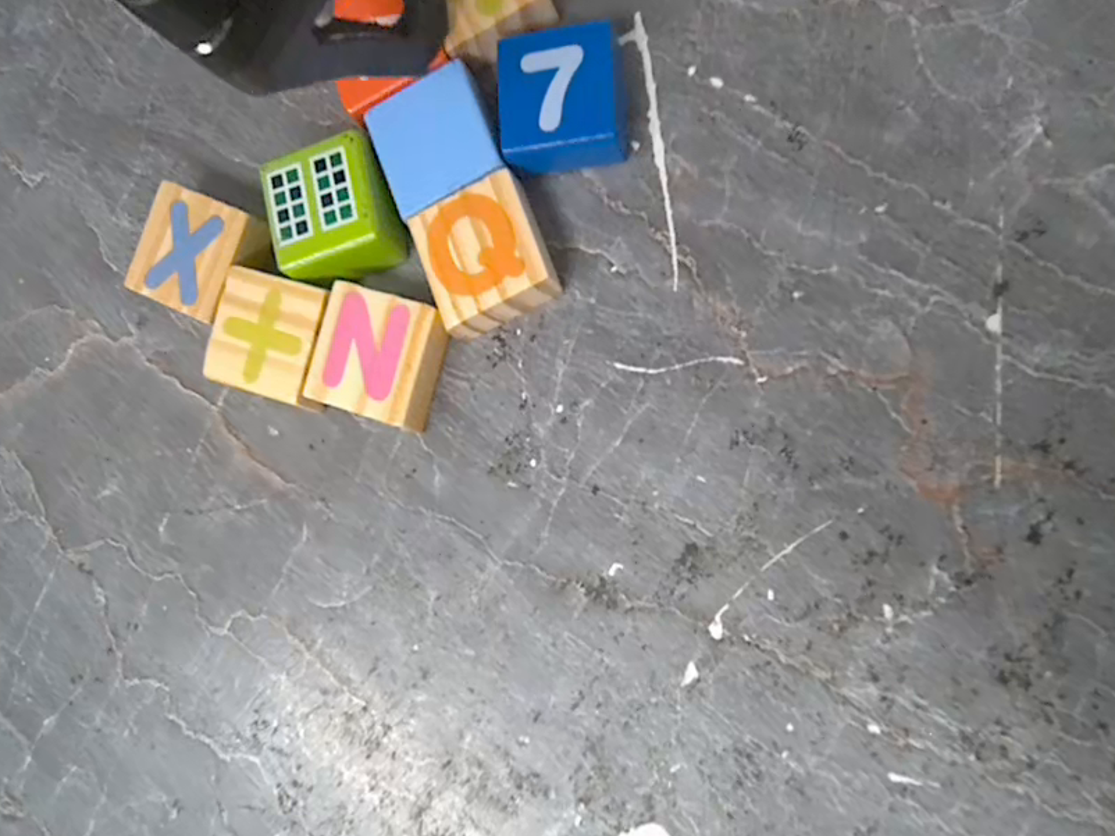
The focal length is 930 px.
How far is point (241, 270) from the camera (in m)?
0.246
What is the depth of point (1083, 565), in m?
0.211
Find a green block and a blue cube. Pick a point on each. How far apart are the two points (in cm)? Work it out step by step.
Green block: pixel (339, 235), depth ≈ 23.6 cm
Blue cube: pixel (562, 73), depth ≈ 23.1 cm
Offset in the image plane ≈ 6.7 cm
Depth offset = 23.6 - 23.1 = 0.5 cm
Total distance = sqrt(offset in the image plane^2 + depth offset^2) = sqrt(6.7^2 + 0.5^2) = 6.7 cm
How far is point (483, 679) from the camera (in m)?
0.238
